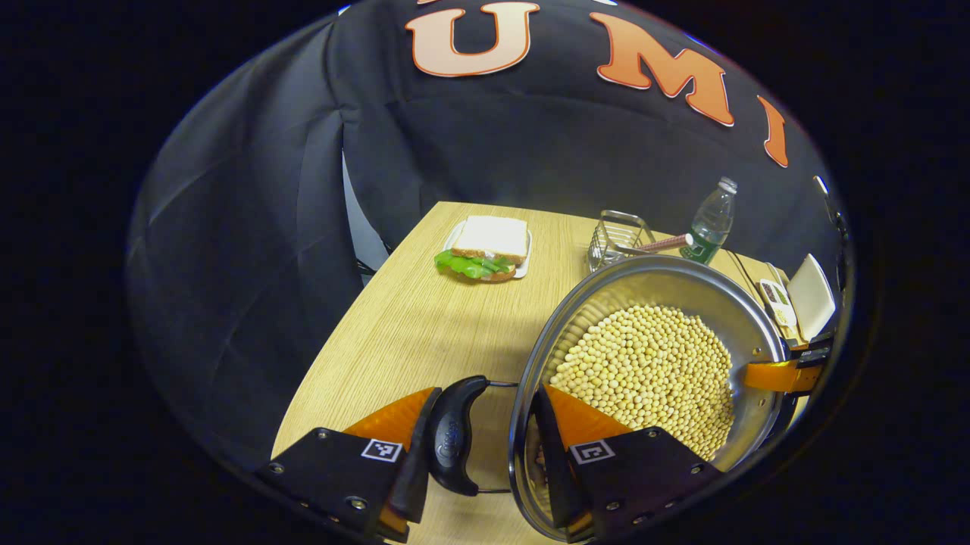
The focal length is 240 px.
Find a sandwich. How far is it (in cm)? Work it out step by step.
Position in the image: (486, 254)
Opposite edges: (453, 245), (527, 252)
Apparent size = sqrt((527 - 453)^2 + (252 - 245)^2) = 74 px
Physical size ≈ 9.2 cm
Distance from the camera = focal length * physical size / apparent size = 240 * 9.2 / 74 = 29.8 cm
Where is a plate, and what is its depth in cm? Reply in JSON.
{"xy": [520, 271], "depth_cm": 30.8}
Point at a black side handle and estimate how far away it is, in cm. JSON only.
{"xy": [449, 422], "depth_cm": 9.7}
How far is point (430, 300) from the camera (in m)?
0.278
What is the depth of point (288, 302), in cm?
47.8
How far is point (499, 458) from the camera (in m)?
0.147
